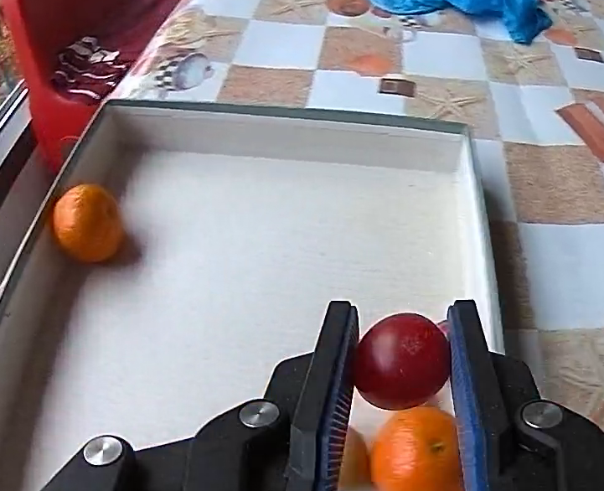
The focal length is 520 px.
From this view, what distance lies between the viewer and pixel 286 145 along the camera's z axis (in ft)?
0.93

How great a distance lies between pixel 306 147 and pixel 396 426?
0.16 metres

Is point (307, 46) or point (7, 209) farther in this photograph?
point (7, 209)

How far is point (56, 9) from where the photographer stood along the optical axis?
78.2cm

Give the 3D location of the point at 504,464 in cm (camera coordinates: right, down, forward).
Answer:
(2.9, 3.5, 7.0)

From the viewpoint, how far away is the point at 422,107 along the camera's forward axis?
323mm

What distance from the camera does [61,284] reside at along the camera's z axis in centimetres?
24.2

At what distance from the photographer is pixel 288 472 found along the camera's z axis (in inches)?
2.92

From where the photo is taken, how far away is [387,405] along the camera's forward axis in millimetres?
113

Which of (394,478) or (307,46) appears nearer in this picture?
(394,478)

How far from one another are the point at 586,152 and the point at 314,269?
7.54 inches

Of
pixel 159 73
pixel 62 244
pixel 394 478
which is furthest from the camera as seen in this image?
pixel 159 73

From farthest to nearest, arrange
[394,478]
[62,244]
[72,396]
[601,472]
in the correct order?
[62,244]
[72,396]
[394,478]
[601,472]

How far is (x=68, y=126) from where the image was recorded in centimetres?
83.3

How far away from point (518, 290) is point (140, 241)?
7.55 inches

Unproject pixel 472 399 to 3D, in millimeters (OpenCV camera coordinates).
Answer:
(28, 27, 82)

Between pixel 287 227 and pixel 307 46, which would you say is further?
pixel 307 46

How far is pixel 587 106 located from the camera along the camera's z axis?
0.32m

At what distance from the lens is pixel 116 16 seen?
0.91 metres

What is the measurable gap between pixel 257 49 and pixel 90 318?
0.24m

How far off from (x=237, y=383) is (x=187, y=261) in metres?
0.07

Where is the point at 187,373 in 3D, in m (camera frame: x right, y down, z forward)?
(-0.051, 0.055, 0.217)

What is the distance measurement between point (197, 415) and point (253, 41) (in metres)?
0.29
